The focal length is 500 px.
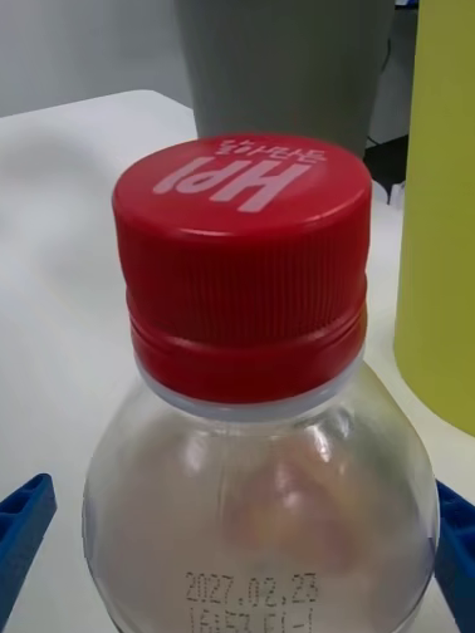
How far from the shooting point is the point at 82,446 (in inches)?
11.51

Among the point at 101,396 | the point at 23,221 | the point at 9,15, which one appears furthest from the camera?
the point at 9,15

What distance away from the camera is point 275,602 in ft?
0.313

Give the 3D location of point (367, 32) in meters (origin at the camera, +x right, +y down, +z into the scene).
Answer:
(0.101, -0.221, 0.394)

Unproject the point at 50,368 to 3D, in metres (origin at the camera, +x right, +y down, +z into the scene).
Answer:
(-0.133, 0.037, 0.348)

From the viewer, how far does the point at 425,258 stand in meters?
0.260

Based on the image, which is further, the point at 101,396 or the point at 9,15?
the point at 9,15

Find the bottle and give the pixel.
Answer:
(262, 462)

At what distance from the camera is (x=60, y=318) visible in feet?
1.303

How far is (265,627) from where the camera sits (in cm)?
9.6

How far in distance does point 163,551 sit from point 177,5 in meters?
0.438

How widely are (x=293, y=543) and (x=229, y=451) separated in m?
0.022

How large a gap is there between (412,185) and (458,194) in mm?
41

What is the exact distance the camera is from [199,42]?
0.410 m

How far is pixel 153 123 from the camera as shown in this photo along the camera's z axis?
2.610 ft

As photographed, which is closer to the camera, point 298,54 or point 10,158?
point 298,54

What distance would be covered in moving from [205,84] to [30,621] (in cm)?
40.7

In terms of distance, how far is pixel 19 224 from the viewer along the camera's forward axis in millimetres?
536
